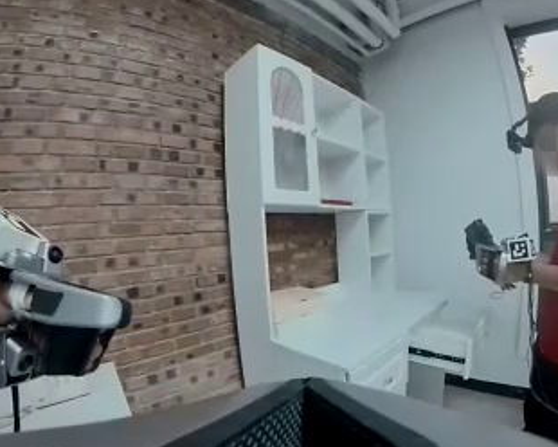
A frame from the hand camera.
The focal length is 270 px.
<question>what depth is point [123, 220] at
Give it in inches.</question>
<answer>38</answer>
<question>Find the depth of point [180, 101]. Give it in inches.</question>
<answer>45</answer>
<question>How distant is point [123, 220] from point [351, 411] in inches?</question>
<answer>42</answer>
<question>How far from the camera would you say point [458, 321] is in inches?</question>
<answer>42</answer>
<question>Depth reading at point [206, 54] in inches?</question>
<answer>48</answer>
